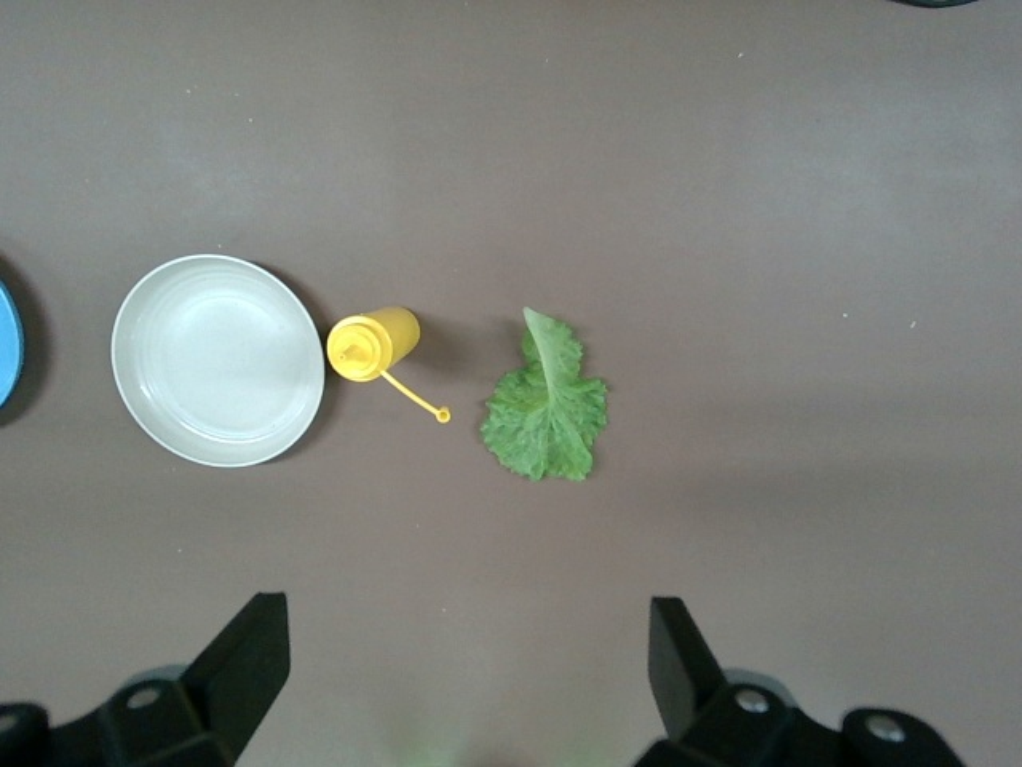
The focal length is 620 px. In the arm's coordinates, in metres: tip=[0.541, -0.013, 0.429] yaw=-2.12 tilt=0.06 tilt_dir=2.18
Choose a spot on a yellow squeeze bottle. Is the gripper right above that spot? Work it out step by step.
Yellow squeeze bottle: at (371, 342)
Going straight down, the gripper lands at: (509, 371)
Error right in the picture ≈ -0.093 m
Error up in the picture ≈ 0.044 m
Picture right, in the arm's axes = (cos(yaw), sin(yaw)) = (cos(-2.12), sin(-2.12)) = (-0.522, -0.853)
Picture up, in the arm's axes = (-sin(yaw), cos(yaw)) = (0.853, -0.522)
Move = error right · picture right + error up · picture up = -0.093 · (-0.522, -0.853) + 0.044 · (0.853, -0.522) = (0.086, 0.056) m
New position = tip + move = (0.541, -0.013) + (0.086, 0.056) = (0.627, 0.043) m
Distance to move = √(0.086² + 0.056²) = 0.103 m
Lined up (within 0.02 m)? 0.103 ≥ 0.02, so no
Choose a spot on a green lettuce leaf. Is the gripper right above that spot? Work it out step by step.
Green lettuce leaf: at (545, 422)
Going straight down, the gripper lands at: (509, 371)
Error right in the picture ≈ 0.033 m
Error up in the picture ≈ -0.046 m
Picture right, in the arm's axes = (cos(yaw), sin(yaw)) = (cos(-2.12), sin(-2.12)) = (-0.522, -0.853)
Picture up, in the arm's axes = (-sin(yaw), cos(yaw)) = (0.853, -0.522)
Move = error right · picture right + error up · picture up = 0.033 · (-0.522, -0.853) + (-0.046) · (0.853, -0.522) = (-0.056, -0.004) m
New position = tip + move = (0.541, -0.013) + (-0.056, -0.004) = (0.485, -0.017) m
Distance to move = √((-0.056)² + (-0.004)²) = 0.056 m
Lined up (within 0.02 m)? 0.056 ≥ 0.02, so no
